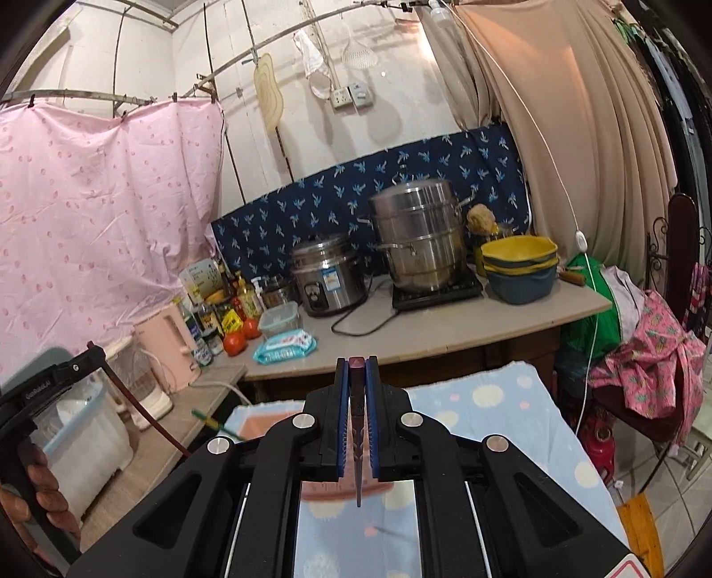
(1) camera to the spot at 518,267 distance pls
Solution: Roughly 24.1 in.
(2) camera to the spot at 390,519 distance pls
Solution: Roughly 11.2 in.
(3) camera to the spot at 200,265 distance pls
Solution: Roughly 45.5 in.
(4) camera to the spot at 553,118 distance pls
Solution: Roughly 26.2 in.
